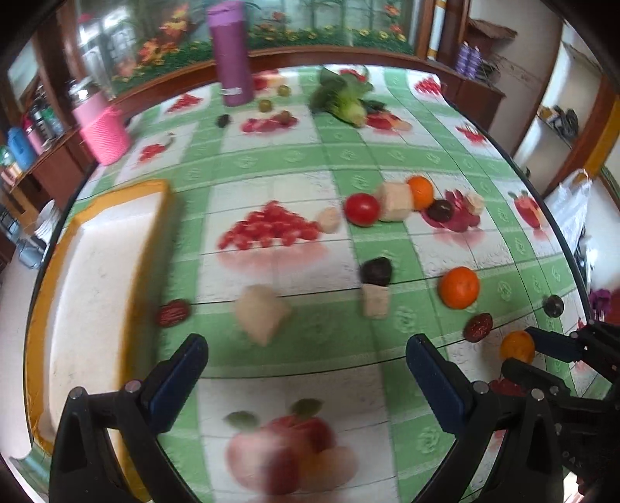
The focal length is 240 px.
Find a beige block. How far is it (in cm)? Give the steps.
Location: (375, 297)
Endpoints: (375, 285), (375, 318)
Span in the image = 318 - 285 = 33 px
True span ≈ 2.3 cm
Depth = focal length × true span / span in the image = 240 × 2.3 / 33 = 16.7 cm
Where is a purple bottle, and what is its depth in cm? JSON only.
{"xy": [231, 77], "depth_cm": 30.5}
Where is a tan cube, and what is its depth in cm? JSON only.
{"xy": [261, 311], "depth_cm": 14.6}
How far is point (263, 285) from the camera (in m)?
0.186
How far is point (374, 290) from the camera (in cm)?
15.9
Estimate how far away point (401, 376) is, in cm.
14.9
